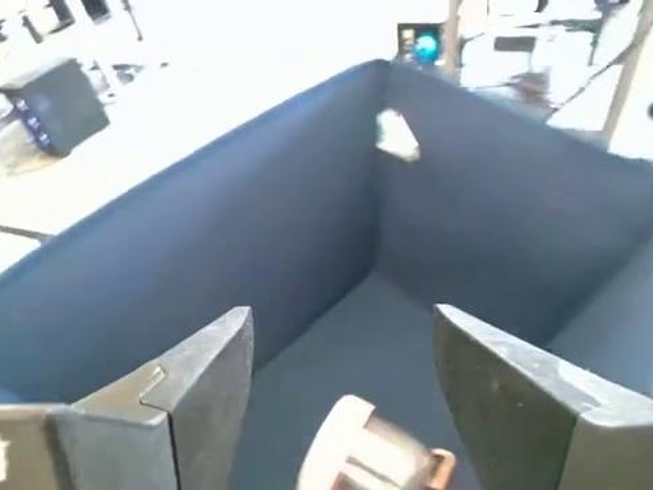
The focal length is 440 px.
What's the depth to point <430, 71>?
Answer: Point <430, 71> sits 362 mm from the camera.
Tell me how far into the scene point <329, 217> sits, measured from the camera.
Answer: In camera coordinates, point <329, 217> has a depth of 430 mm.
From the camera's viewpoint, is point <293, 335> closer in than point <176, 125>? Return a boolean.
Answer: True
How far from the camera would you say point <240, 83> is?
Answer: From the viewpoint of this photo, point <240, 83> is 3509 mm away.
